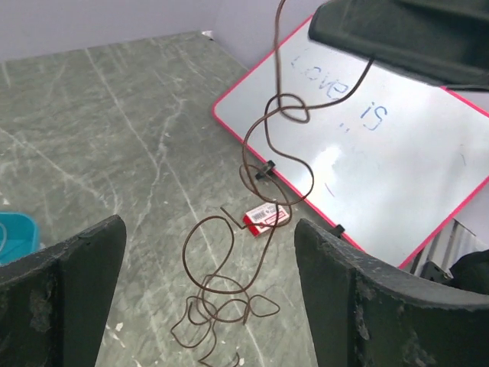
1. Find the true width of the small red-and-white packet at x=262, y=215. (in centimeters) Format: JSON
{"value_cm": 3.7}
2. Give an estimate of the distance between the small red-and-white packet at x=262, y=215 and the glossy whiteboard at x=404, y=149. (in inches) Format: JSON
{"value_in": 9.9}
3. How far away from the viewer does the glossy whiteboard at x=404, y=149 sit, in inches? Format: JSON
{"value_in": 20.5}
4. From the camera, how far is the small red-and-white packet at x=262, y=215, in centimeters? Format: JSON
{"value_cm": 49.9}
